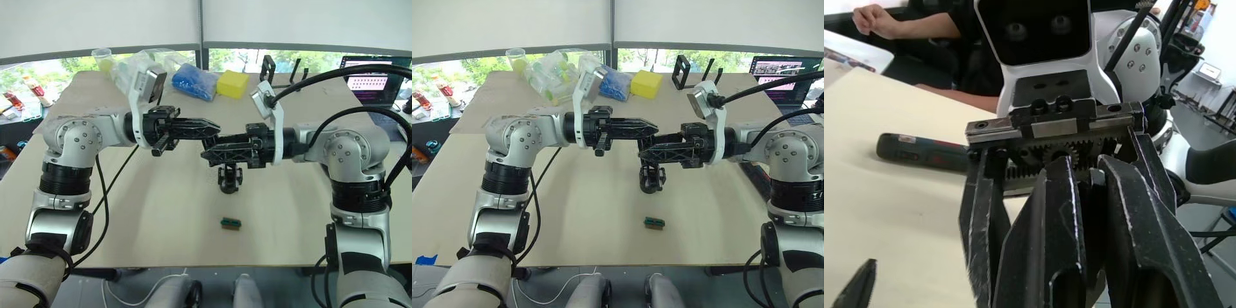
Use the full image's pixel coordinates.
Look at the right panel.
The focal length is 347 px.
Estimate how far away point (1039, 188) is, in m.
0.073
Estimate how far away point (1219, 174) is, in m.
0.318
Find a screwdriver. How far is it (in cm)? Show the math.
Pixel: (921, 152)
Endpoints: (919, 165), (924, 138)
Size in pixels = √((924 − 919)² + (165 − 138)²) = 27 px
Real size ≈ 3.5 cm
Distance from the camera = focal length × real size / size in pixels = 347 × 3.5 / 27 = 45.0 cm
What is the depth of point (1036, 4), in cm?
12.1
